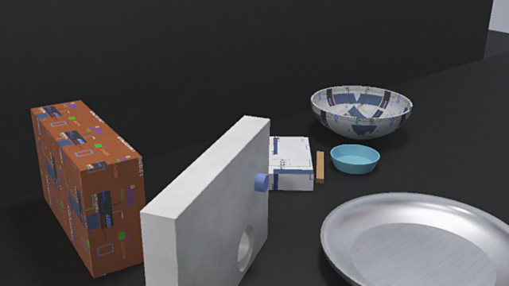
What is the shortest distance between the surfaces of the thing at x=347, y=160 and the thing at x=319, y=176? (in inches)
About 0.4 inches.

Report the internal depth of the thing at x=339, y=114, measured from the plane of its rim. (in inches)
About 1.7 inches.

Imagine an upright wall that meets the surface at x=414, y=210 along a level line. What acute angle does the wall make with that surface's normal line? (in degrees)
About 28 deg.

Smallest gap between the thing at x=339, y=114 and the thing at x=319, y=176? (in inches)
About 1.7 inches.

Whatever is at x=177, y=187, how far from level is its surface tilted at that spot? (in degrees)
About 0 deg.

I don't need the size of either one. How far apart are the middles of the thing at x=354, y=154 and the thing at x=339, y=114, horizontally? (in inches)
About 4.5 inches.

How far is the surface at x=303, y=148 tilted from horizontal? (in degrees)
About 0 deg.

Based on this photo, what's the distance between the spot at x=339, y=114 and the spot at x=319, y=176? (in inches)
About 4.4 inches.

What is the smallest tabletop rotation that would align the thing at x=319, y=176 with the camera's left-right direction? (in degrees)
About 84 deg.

